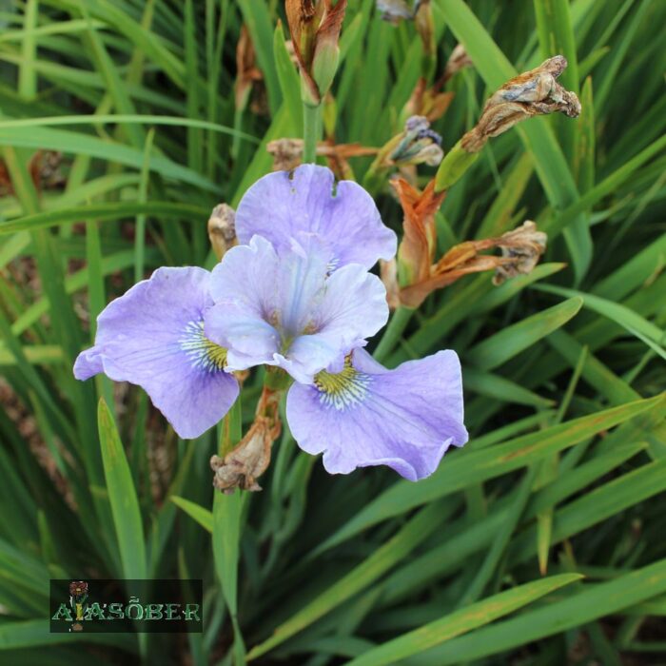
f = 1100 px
What is the distance between the camera and the stalk with dried buds at [509, 114]?
A) 114 centimeters
B) 231 centimeters
C) 57 centimeters
D) 28 centimeters
-> D
How far away from the viewer does the light purple petal at [381, 414] sit?
A) 19 centimeters
B) 40 centimeters
C) 28 centimeters
D) 14 centimeters
-> C
Report the depth value at the green leaf at [485, 467].
A) 18 centimeters
B) 35 centimeters
C) 67 centimeters
-> B
What is the depth value of the dried brown flower bud at [454, 258]?
A) 31 centimeters
B) 67 centimeters
-> A
